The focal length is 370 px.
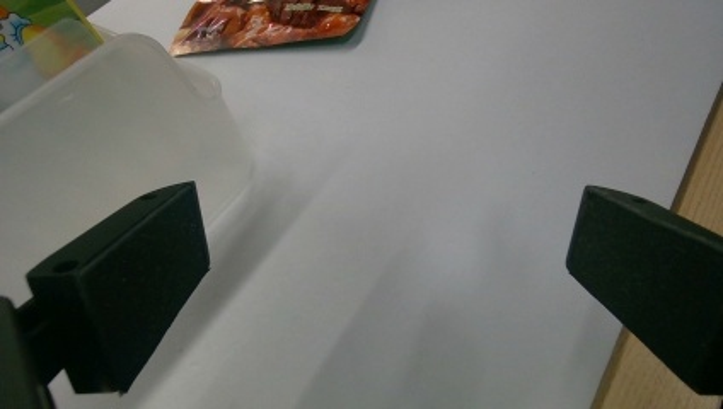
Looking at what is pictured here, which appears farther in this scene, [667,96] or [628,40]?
[628,40]

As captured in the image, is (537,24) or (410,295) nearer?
(410,295)

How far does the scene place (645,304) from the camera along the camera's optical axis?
0.070m

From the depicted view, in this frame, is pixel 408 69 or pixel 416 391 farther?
pixel 408 69

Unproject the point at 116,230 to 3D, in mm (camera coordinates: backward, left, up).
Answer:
(-66, 44, -5)

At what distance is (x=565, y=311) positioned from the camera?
128 millimetres

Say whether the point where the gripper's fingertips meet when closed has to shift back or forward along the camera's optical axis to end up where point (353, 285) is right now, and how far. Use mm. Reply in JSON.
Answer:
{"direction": "forward", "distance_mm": 39}

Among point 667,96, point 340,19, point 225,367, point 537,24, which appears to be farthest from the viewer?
point 340,19

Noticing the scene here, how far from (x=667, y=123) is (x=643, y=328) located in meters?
0.136

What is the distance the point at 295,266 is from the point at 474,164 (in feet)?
0.307

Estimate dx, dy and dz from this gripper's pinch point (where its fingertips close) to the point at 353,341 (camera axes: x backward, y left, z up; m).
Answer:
(-0.026, 0.013, -0.049)

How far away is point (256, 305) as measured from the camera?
155 mm

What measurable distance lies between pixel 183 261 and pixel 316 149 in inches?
4.96

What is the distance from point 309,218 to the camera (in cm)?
17.4

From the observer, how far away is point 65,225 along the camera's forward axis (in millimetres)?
126

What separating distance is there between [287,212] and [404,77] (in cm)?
10.6

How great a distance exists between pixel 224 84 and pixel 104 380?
0.228 meters

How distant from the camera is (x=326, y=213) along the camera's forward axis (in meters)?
0.174

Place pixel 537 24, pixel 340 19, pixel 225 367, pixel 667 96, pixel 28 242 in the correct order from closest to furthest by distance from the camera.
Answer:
pixel 28 242, pixel 225 367, pixel 667 96, pixel 537 24, pixel 340 19

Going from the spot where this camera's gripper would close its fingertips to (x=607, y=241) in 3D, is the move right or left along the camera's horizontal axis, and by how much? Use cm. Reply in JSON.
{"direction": "right", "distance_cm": 4.2}

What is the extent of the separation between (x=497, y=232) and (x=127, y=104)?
5.66 inches

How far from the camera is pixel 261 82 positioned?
244 mm

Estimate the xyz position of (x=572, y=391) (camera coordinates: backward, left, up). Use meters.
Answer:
(-0.115, -0.066, -0.058)

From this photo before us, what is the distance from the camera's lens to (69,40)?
0.692ft

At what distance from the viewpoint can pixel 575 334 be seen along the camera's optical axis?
12.3 centimetres

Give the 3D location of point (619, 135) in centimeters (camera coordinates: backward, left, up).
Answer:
(-16.4, -11.5, 3.1)

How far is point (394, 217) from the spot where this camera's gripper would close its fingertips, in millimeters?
53
